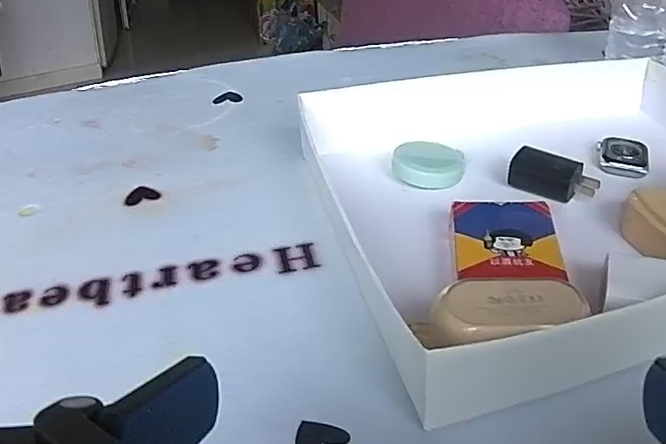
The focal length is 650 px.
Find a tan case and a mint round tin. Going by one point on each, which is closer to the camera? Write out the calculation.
Tan case: at (509, 312), depth ≈ 27.0 cm
Mint round tin: at (430, 162), depth ≈ 42.4 cm
Compare the depths: 27.0 < 42.4
Answer: tan case
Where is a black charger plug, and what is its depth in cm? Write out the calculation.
Location: (550, 173)
Edge pixels: (509, 164), (596, 189)
Size in the image = √((596 - 509)² + (189 - 164)²) = 91 px
Real size ≈ 6.0 cm
Depth = focal length × real size / size in the image = 650 × 6.0 / 91 = 42.9 cm
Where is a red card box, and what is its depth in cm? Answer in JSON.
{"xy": [506, 249], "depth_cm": 33.5}
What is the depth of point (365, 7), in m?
1.292
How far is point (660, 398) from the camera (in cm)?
12.7
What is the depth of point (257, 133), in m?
0.492
